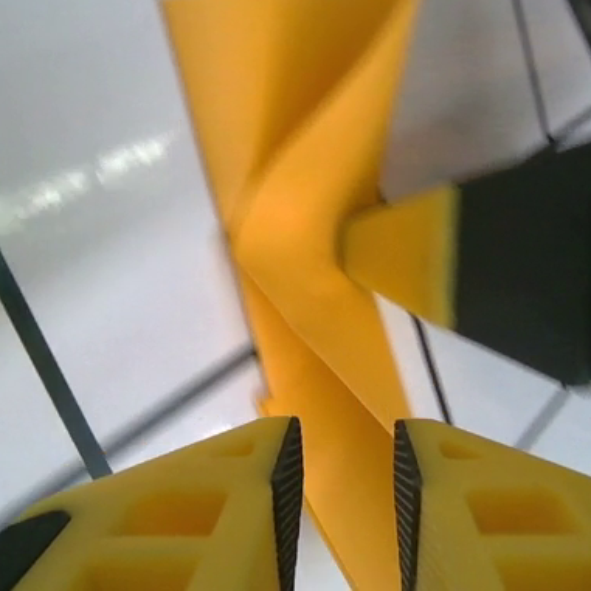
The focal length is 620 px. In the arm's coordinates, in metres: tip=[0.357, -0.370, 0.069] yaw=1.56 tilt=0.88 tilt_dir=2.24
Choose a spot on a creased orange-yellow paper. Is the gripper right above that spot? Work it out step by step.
Creased orange-yellow paper: at (289, 67)
Where the gripper would land: (164, 383)
Offset right in the picture ≈ 0.030 m
Offset up in the picture ≈ 0.076 m
Picture right, in the arm's axes = (cos(yaw), sin(yaw)) = (cos(1.56), sin(1.56)) = (0.011, 1.000)
Picture up, in the arm's axes = (-sin(yaw), cos(yaw)) = (-1.000, 0.011)
Move = offset right * picture right + offset up * picture up = 0.030 * (0.011, 1.000) + 0.076 * (-1.000, 0.011) = (-0.076, 0.031) m
Goal = tip + move = (0.357, -0.370) + (-0.076, 0.031) = (0.281, -0.339) m
Length of the move = sqrt((-0.076)^2 + 0.031^2) = 0.082 m
Lined up (within 0.02 m)? 0.082 >= 0.02, so no
